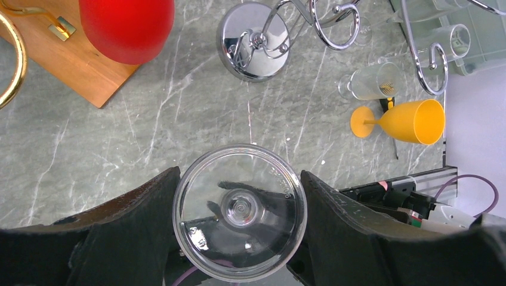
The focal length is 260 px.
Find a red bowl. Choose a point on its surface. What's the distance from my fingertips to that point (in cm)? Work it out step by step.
Where the fingertips would meet: at (241, 174), depth ≈ 14.9 cm
Red bowl: at (125, 27), depth ≈ 20.8 cm
Forward = object depth − fingertip depth = 20.8 − 14.9 = 5.9 cm
Right of the fingertips ≈ -9.7 cm
Down from the fingertips ≈ -11.3 cm
Distance = √(forward² + right² + down²) = √(5.9² + (-9.7)² + (-11.3)²) = 16.0 cm
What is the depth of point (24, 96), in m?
0.375
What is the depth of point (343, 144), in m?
0.604
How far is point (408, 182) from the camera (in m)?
0.682
